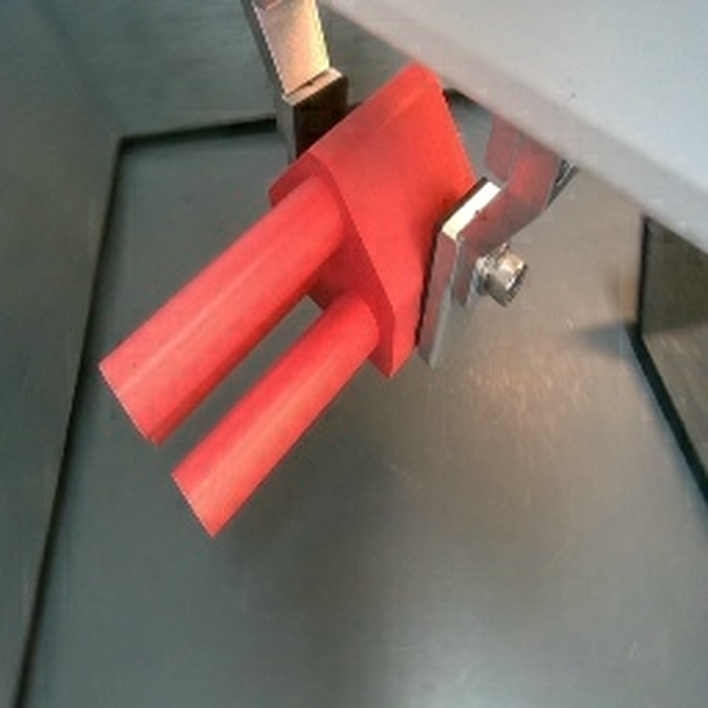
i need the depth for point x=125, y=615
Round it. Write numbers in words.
fifteen centimetres
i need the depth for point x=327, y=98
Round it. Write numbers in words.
fourteen centimetres
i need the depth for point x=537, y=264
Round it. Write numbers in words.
twenty-two centimetres
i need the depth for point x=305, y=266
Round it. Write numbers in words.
eleven centimetres
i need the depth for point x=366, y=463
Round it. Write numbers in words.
eighteen centimetres
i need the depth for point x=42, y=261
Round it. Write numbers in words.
nineteen centimetres
